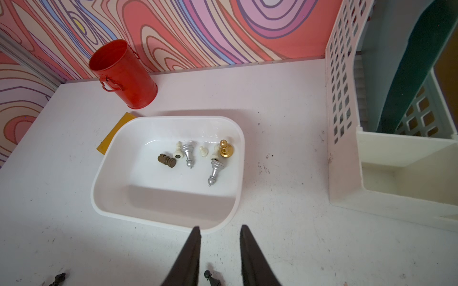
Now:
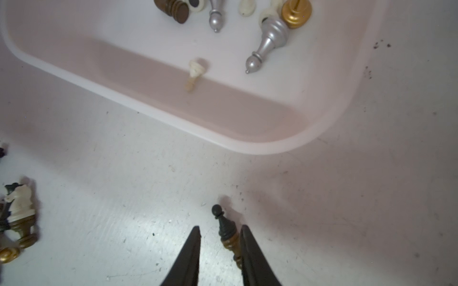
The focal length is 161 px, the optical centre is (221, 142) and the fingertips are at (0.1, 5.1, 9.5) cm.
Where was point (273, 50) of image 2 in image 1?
[220, 171]
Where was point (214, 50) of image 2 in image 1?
[191, 177]
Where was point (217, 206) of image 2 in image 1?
[207, 271]
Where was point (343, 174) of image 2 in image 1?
[271, 228]
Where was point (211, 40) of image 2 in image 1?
[189, 172]
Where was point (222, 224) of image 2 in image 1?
[211, 283]
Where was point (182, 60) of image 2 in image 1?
[177, 186]
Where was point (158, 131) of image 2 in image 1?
[167, 232]
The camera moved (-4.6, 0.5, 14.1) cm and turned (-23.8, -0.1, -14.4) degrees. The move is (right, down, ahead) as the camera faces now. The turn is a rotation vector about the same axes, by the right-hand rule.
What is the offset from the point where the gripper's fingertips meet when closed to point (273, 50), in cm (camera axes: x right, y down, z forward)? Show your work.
In image 1: (220, 171)
Lens distortion: small, but non-square pixels can throw off triangulation
Depth ~ 15.1 cm
Right of the camera ~ 5.0 cm
Down from the camera ~ -8.1 cm
Offset = (right, down, depth) - fingertips = (5.0, -8.1, 15.1) - (0.1, 5.1, 9.5) = (4.9, -13.2, 5.6) cm
Between the fingers? no
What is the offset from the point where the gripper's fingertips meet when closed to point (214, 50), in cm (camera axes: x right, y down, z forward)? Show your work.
In image 1: (191, 177)
Lens distortion: small, but non-square pixels can throw off triangulation
Depth ~ 16.1 cm
Right of the camera ~ -0.7 cm
Down from the camera ~ -8.6 cm
Offset = (right, down, depth) - fingertips = (-0.7, -8.6, 16.1) - (0.1, 5.1, 9.5) = (-0.8, -13.7, 6.6) cm
Between the fingers? no
